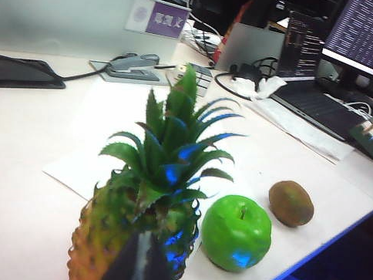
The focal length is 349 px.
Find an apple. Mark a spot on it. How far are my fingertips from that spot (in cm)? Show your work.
Where the fingertips would meet: pixel (143, 238), depth ≈ 9.5 cm
Apple: pixel (235, 231), depth ≈ 37.6 cm
Ahead = object depth - fingertip depth = 37.6 - 9.5 = 28.1 cm
Right of the fingertips ≈ 7.1 cm
Down from the fingertips ≈ 10.6 cm
Straight-line distance = √(ahead² + right² + down²) = √(28.1² + 7.1² + 10.6²) = 30.9 cm
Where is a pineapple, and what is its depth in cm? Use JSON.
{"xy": [147, 205], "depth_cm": 23.2}
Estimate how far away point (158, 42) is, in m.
0.919
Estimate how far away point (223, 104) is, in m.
0.884
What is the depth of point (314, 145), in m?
0.850
